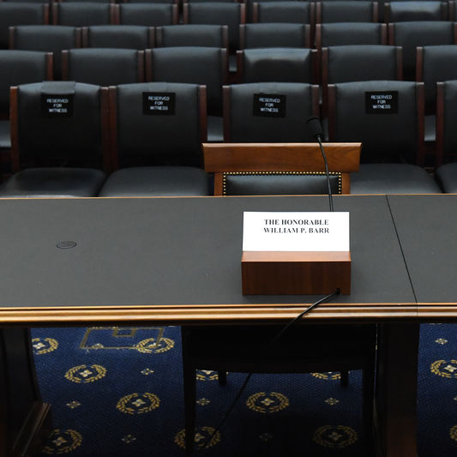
Input: Determine the additional camera distance of the chair backrest seen at x=279, y=168 over the white name card seen at x=296, y=231. [m] Answer in a sentence.
Output: The chair backrest seen at x=279, y=168 is farther by 0.84 m.
Input: Along the viewing direction, how far away is the wooden placard base seen at x=296, y=273, in m? Answer in a sentence.
Output: It's roughly 3.03 m from the lens.
Input: Distance of the microphone seen at x=319, y=138 from the lens, in m? Answer in a sentence.
Output: The microphone seen at x=319, y=138 sits about 3.48 m away.
Input: Looking at this photo, is the spot at x=76, y=255 or the spot at x=75, y=379 farther from where the picture was taken? Tell me briefly.
Output: The spot at x=75, y=379.
Input: How far is it from the spot at x=75, y=379 over to the white name card seen at x=296, y=231, in m? Tell me briefly.
Output: Close to 1.43 m.
Input: What's the camera's distance to the spot at x=408, y=259, in m? Tell me briefly.
Output: 3.27 m or so.
